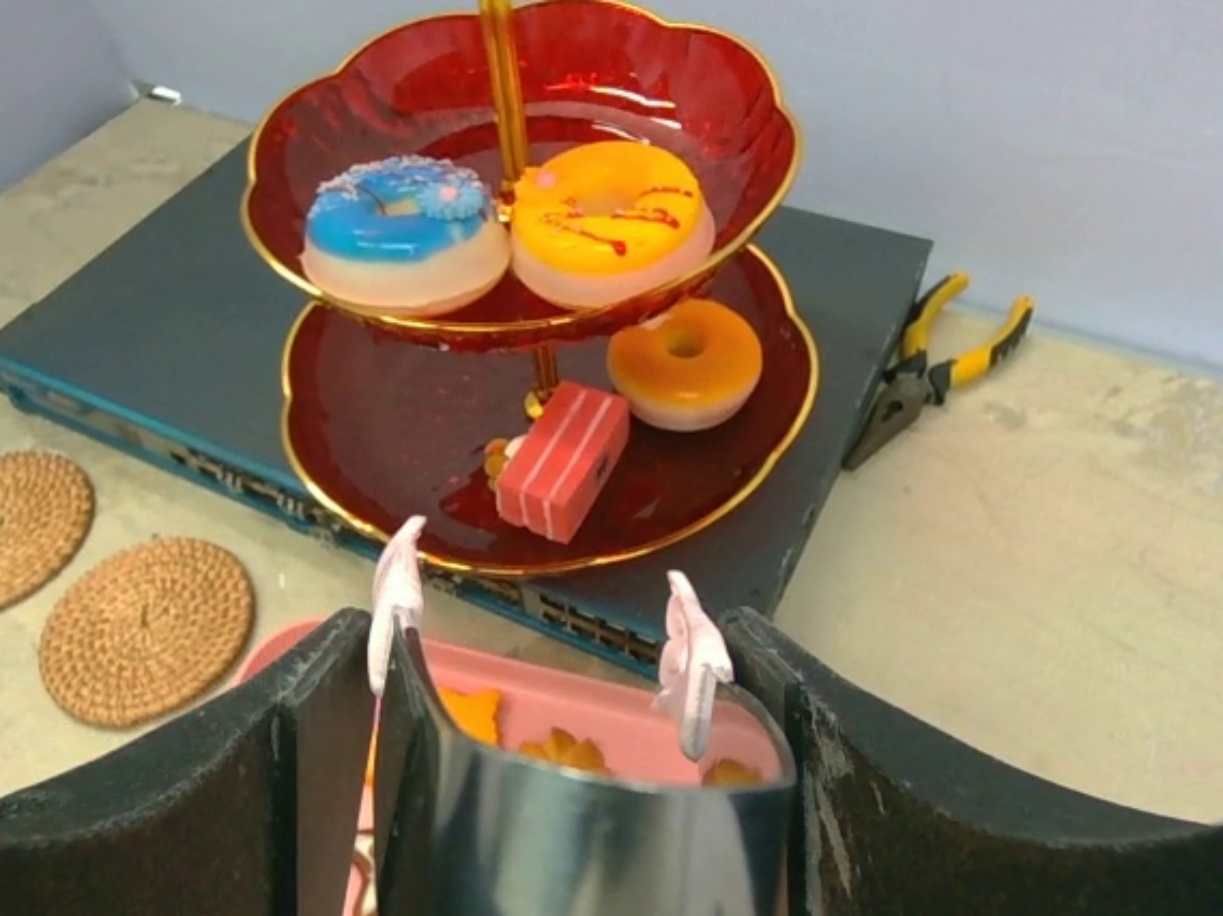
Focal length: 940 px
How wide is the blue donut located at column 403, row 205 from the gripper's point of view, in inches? Roughly 2.3 in.
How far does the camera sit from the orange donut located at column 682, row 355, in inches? Roughly 16.1 in.
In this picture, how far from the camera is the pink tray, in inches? Roughly 15.4 in.
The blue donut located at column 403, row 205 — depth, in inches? Roughly 11.8 in.
